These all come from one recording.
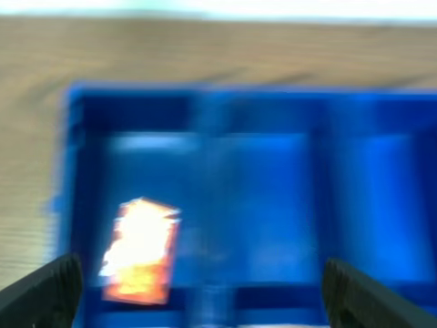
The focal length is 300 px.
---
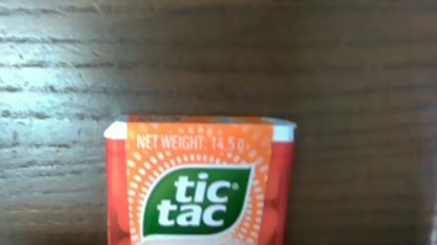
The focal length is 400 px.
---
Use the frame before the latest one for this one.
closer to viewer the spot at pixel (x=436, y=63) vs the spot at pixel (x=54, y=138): spot at pixel (x=54, y=138)
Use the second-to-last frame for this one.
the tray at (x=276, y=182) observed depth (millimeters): 290
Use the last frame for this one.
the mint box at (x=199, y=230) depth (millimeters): 78
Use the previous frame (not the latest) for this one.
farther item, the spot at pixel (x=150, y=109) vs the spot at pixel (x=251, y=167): spot at pixel (x=251, y=167)
